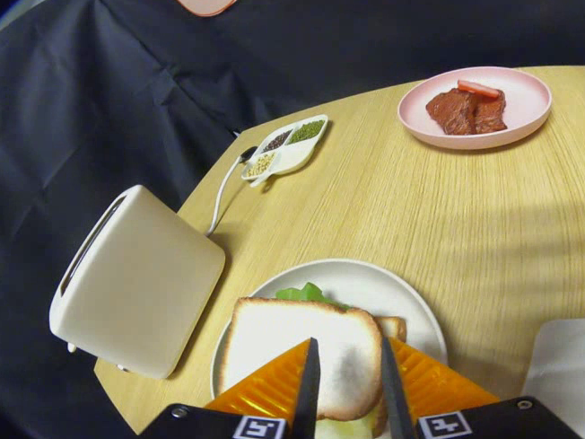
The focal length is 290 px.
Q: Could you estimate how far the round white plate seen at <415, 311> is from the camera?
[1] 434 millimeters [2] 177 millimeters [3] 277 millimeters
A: 2
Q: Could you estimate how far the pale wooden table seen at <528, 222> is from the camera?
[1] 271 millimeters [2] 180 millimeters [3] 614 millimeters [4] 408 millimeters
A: 2
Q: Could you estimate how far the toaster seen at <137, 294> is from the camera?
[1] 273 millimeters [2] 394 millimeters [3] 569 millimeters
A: 1
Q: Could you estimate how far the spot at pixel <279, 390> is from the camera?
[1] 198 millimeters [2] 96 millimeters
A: 2
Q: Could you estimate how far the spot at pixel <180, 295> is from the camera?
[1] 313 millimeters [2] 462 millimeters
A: 1
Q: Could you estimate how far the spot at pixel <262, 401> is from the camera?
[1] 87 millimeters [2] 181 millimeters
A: 1
